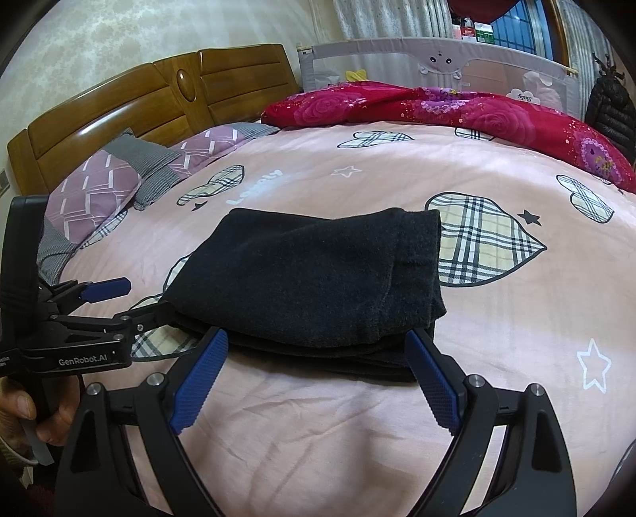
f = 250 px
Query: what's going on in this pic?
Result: Black gripper jaws are positioned around a folded dark cloth on a pink patterned bed, with a hand at the left edge.
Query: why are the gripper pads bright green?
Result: They're not green, they're blue.
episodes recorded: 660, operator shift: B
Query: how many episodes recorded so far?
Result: 660 episodes
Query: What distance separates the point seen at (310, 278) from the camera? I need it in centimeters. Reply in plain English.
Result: 16.9 centimetres, roughly.
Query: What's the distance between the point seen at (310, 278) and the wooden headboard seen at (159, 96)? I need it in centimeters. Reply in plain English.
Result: Looks like 116.1 centimetres.
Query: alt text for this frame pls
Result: Grippers near folded dark cloth on a bed
